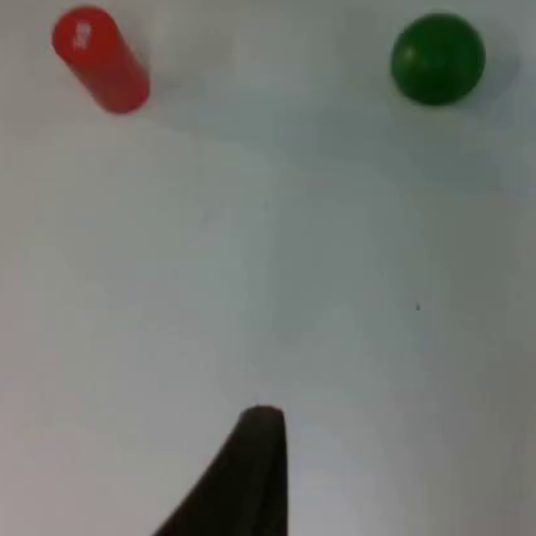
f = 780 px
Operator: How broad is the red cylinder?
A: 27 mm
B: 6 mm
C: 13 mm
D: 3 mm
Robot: A
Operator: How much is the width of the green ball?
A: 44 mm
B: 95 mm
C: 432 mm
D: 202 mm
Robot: A
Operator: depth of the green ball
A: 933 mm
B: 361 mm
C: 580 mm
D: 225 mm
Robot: B
